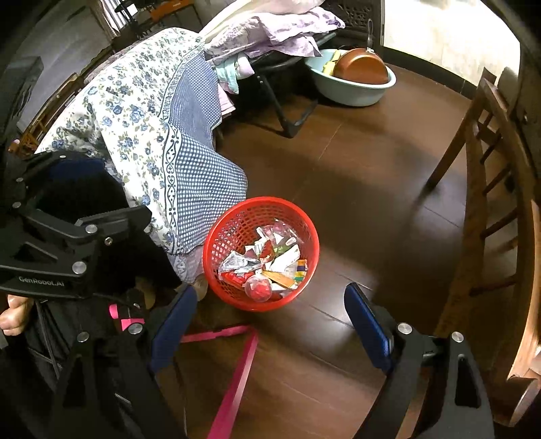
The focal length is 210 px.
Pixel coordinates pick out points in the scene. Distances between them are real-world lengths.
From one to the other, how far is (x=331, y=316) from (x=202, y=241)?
1.109ft

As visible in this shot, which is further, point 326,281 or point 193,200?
point 326,281

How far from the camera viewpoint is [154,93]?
0.810 feet

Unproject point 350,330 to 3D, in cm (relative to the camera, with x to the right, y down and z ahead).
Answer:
(18.6, 23.6, 43.0)

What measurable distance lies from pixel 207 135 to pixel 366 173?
473 millimetres

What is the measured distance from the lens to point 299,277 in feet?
1.303

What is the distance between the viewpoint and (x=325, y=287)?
48.1cm

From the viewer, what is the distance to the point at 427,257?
0.447 m

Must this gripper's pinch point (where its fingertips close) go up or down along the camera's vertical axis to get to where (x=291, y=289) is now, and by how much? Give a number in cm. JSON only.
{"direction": "down", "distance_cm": 7.5}

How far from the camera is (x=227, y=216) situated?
395mm

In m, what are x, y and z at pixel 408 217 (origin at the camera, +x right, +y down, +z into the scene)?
(0.388, -0.036, 0.499)

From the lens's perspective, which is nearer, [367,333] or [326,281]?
[367,333]

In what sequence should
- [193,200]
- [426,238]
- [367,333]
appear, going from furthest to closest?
[426,238] → [193,200] → [367,333]

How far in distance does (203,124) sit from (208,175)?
25.8 centimetres

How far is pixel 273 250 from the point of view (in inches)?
16.75

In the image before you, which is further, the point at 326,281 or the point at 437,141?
the point at 437,141

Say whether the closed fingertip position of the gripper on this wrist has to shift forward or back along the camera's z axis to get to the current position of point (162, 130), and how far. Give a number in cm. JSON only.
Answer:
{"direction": "forward", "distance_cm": 9.4}

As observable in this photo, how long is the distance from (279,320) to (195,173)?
0.376 metres

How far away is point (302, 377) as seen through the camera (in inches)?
15.95

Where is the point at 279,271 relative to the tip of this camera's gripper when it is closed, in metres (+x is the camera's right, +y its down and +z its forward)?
(0.014, 0.043, 0.274)

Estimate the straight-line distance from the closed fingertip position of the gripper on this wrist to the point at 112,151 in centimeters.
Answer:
20.9

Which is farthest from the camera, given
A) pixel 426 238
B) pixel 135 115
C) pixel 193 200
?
pixel 426 238

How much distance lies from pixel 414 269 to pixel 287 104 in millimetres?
778

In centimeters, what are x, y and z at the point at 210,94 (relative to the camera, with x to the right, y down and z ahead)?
(-17.9, -40.0, 49.6)

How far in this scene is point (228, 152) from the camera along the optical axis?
71.4 cm

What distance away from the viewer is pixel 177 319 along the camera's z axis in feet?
0.285

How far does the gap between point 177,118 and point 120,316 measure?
0.340m
